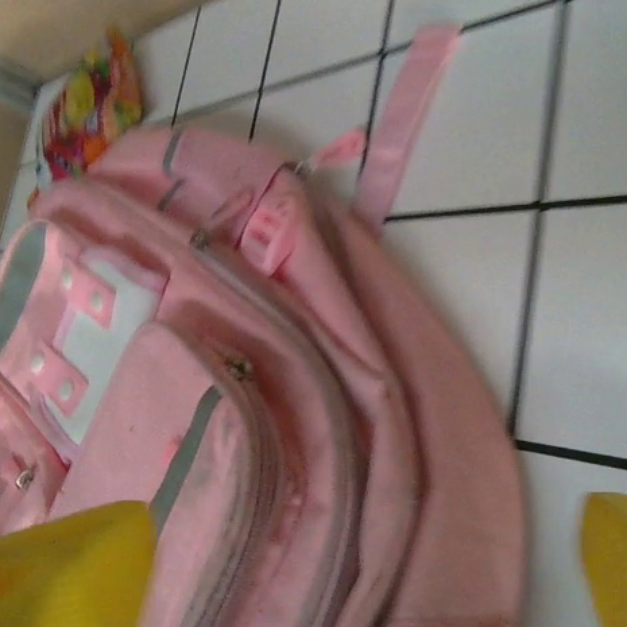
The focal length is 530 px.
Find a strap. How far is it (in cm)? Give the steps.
Position in the image: (393, 142)
Endpoints: (362, 220), (439, 25)
Apparent span = √((439 − 362)² + (220 − 25)²) = 210 px
Physical span ≈ 11.0 cm
Depth = focal length × physical span / apparent span = 530 × 11.0 / 210 = 27.8 cm
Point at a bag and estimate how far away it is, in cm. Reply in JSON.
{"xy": [192, 331], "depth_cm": 25.2}
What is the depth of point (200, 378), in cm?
22.7
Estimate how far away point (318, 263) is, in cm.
24.7
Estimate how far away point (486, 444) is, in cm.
20.0
